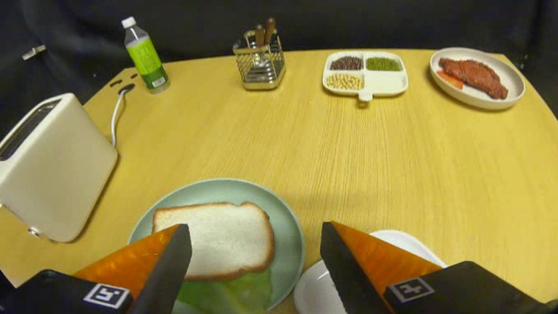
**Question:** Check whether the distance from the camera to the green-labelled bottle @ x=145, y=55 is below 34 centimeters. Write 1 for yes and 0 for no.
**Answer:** 0

